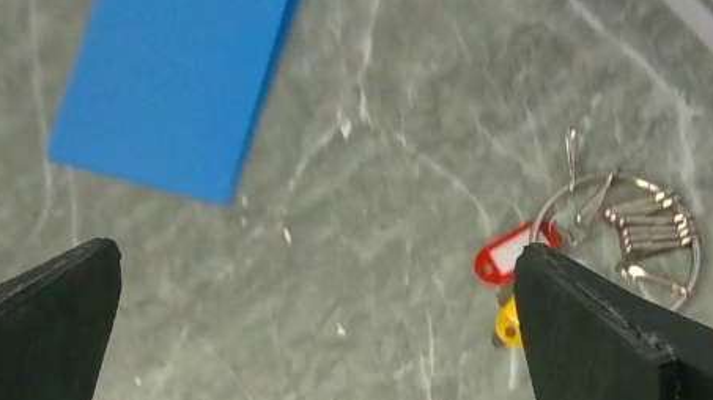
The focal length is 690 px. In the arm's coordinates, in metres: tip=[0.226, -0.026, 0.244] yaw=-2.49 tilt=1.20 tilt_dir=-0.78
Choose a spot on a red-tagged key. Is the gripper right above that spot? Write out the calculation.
Red-tagged key: pixel (495, 262)
Where the gripper would land: (480, 332)
Gap right in the picture ≈ 0.010 m
Gap up in the picture ≈ 0.036 m
Picture right, in the arm's axes = (cos(yaw), sin(yaw)) = (cos(-2.49), sin(-2.49)) = (-0.795, -0.606)
Picture up, in the arm's axes = (-sin(yaw), cos(yaw)) = (0.606, -0.795)
Move = gap right × picture right + gap up × picture up = 0.010 × (-0.795, -0.606) + 0.036 × (0.606, -0.795) = (0.014, -0.035) m
Target = tip + move = (0.226, -0.026) + (0.014, -0.035) = (0.240, -0.061) m
Distance to move = √(0.014² + (-0.035)²) = 0.038 m
Lined up (within 0.02 m)? 0.038 ≥ 0.02, so no
